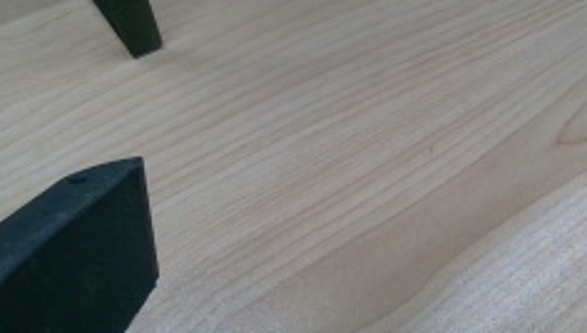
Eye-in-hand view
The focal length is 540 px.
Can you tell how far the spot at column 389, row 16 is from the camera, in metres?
About 0.298 metres.
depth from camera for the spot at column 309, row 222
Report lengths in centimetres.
About 21.0 centimetres.
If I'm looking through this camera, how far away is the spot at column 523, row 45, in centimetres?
About 26.4 centimetres.
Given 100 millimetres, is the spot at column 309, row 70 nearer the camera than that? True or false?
False.
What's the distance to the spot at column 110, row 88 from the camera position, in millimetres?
About 286 millimetres.
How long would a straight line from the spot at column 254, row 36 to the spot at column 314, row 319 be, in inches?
About 6.8 inches.
